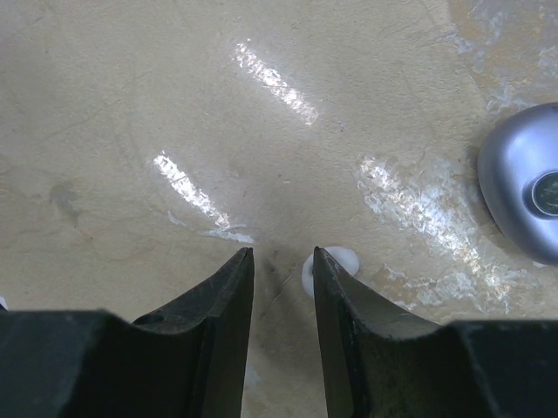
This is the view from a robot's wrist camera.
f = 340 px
depth from camera for the surface at <336, 274>
Measure in cm. Answer in JSON.
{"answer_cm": 10.8}
Quick one: depth of the surface at <447, 228>, in cm? Answer in JSON.
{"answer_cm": 15.2}
Order the surface at <337, 330> and the surface at <341, 156> by distance to the camera: which is closest? Answer in JSON.
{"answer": "surface at <337, 330>"}
How far from the camera would you say the surface at <305, 280> is, in cm? Answer in JSON.
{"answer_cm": 16.2}
At what distance from the camera does the surface at <336, 30> appear, in cm? Answer in JSON.
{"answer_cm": 15.7}
how far apart the surface at <341, 156> and the surface at <305, 280>
Measure in cm. Answer in JSON.
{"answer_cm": 6.0}
What's the z-distance of the surface at <129, 171> from the camera, in cm? Answer in JSON.
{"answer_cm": 17.3}
